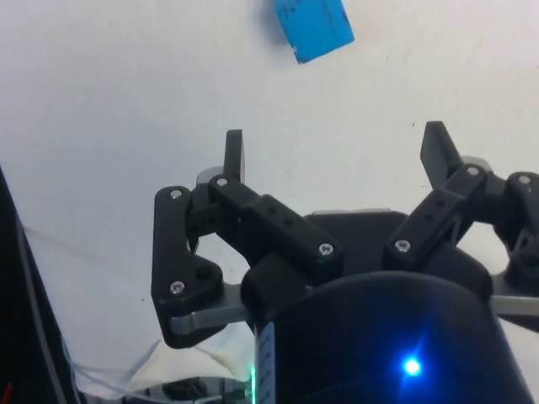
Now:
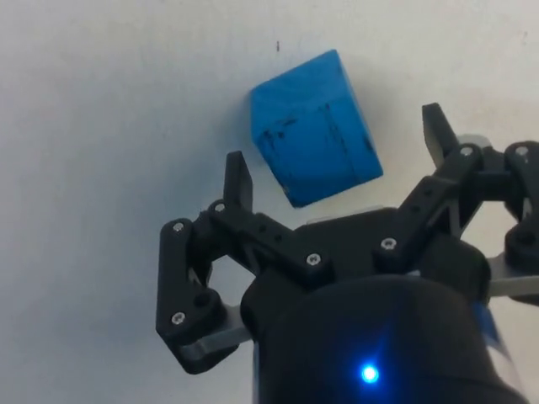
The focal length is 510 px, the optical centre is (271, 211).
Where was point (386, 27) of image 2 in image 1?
out of view
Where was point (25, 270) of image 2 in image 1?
[112, 125]
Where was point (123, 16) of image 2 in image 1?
out of view
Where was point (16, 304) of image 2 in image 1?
[102, 153]
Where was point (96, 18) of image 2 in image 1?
out of view
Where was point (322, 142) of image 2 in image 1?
[318, 17]
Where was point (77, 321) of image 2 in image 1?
[144, 169]
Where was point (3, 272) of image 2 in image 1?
[97, 126]
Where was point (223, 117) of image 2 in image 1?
[255, 11]
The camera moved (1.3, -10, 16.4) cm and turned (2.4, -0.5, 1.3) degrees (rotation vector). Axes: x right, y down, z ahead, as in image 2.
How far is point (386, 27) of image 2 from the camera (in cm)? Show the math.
Match in image 1: out of view, so can't triangulate
Estimated depth ≈ 26.0 cm
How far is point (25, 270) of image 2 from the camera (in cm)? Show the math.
Match in image 1: (112, 125)
Lens distortion: small
Corrected for the turn = (112, 125) rotated by (-2.4, 0.5, -1.3) degrees = (116, 151)
Shift in y = 151 - 270 = -119 px
Pixels from centre = 151 - 211 = -60 px
Depth = (focal length * move down - pixels from centre * move ahead) / shift = (510 * (-10) - (-60) * 16.4) / (-119) = (-5100 - (-984)) / (-119) = -4116 / (-119) = 34.6 cm
